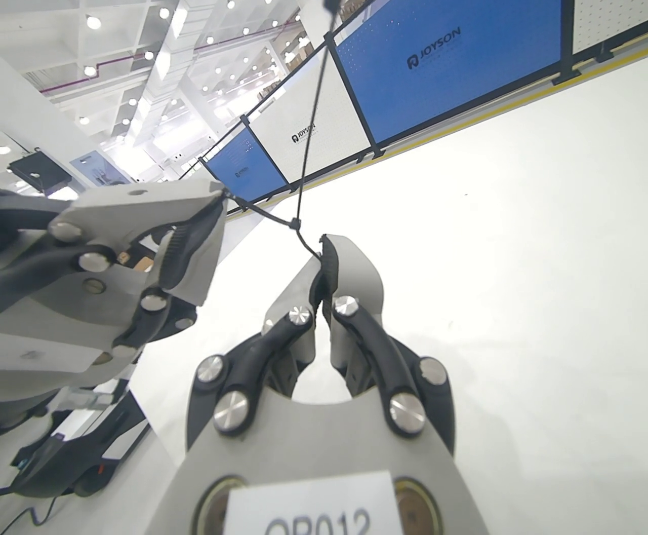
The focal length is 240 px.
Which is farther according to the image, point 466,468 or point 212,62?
point 212,62

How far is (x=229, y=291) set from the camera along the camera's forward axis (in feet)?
1.449

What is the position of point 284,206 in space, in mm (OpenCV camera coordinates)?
(-126, -143, 674)

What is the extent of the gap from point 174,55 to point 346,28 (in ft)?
16.746

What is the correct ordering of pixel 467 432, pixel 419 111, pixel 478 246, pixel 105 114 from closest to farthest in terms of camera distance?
pixel 467 432, pixel 478 246, pixel 419 111, pixel 105 114

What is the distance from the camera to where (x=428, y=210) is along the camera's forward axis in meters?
0.297

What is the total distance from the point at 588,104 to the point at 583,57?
2.082m

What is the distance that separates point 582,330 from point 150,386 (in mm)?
492

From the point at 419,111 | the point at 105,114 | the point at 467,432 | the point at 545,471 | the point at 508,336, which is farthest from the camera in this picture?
the point at 105,114

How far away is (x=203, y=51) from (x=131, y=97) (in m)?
2.014

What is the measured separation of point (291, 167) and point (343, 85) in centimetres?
116.6

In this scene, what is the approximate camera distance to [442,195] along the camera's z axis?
0.997 feet

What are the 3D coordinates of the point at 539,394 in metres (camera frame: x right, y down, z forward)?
(0.113, 0.075, 0.122)

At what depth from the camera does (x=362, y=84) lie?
209.0 centimetres

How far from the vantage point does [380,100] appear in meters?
2.135

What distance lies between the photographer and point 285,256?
0.424 meters

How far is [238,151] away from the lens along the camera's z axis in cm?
312.3

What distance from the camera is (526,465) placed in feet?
0.350

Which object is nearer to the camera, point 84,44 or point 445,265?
point 445,265

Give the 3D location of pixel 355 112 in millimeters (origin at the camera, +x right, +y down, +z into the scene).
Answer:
(283, -1433, 2292)

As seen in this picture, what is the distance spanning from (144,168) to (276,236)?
6.924 metres

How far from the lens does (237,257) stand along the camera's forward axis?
563 mm
